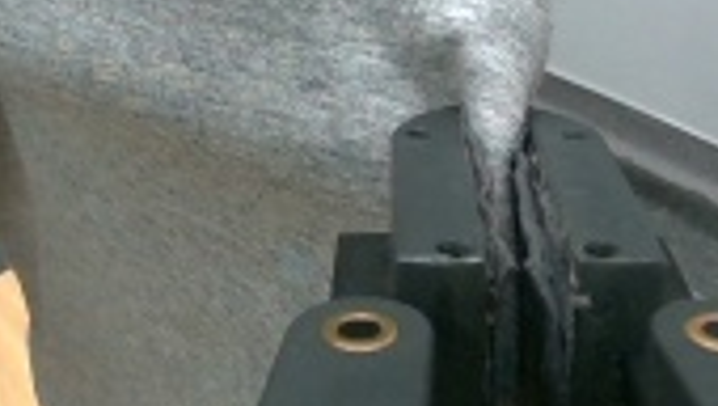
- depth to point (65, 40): 16.7 centimetres
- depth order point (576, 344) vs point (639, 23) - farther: point (639, 23)
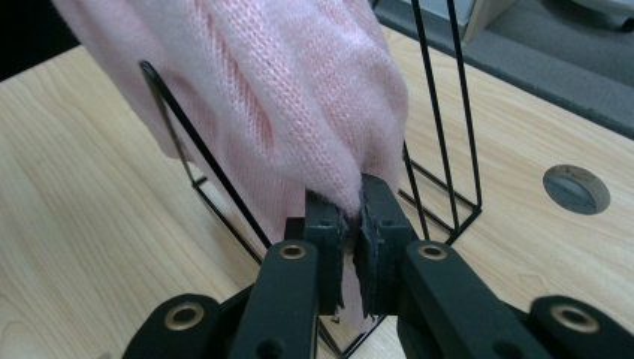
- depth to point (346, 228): 9.4 centimetres
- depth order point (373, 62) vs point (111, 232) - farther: point (111, 232)
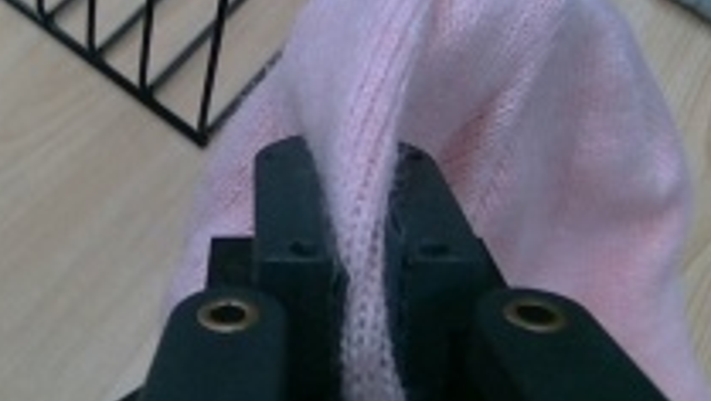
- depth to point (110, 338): 25.2 centimetres
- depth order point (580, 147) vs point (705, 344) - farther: point (705, 344)
